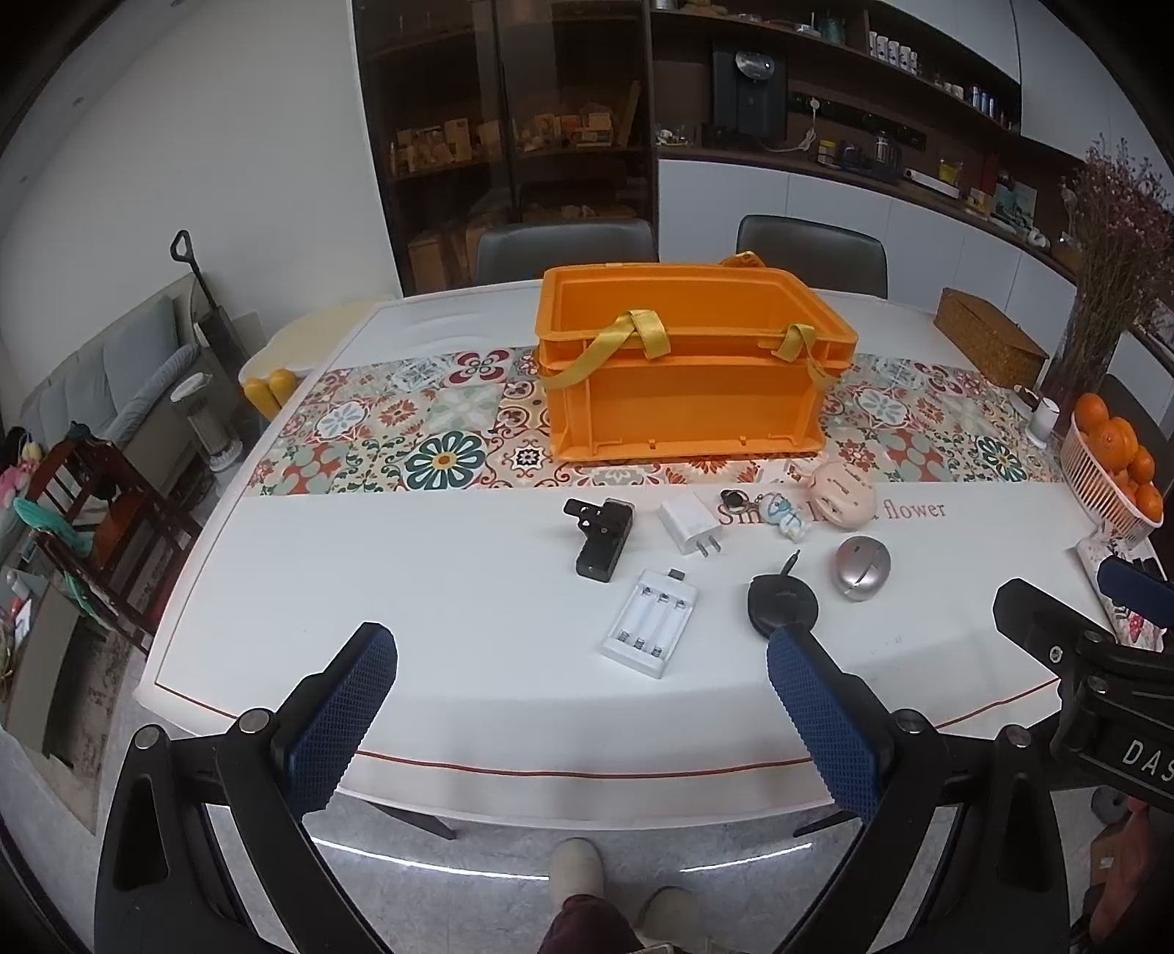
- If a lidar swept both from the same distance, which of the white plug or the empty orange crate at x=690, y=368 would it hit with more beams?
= the empty orange crate
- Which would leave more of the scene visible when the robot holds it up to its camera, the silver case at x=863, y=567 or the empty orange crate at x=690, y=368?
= the silver case
